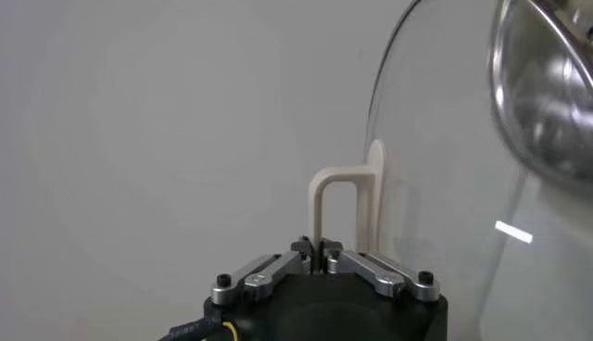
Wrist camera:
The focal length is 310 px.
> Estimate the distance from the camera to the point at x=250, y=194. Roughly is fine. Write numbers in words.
Fifty-seven centimetres
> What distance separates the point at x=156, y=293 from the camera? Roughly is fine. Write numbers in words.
Sixty-four centimetres
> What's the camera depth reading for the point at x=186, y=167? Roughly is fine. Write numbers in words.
Fifty-five centimetres
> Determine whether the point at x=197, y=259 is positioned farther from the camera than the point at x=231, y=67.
Yes
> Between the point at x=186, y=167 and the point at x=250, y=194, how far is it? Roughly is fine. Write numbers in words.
Thirteen centimetres
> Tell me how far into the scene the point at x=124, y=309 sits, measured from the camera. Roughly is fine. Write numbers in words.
Sixty-five centimetres
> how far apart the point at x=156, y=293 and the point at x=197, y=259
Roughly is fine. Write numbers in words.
Thirteen centimetres
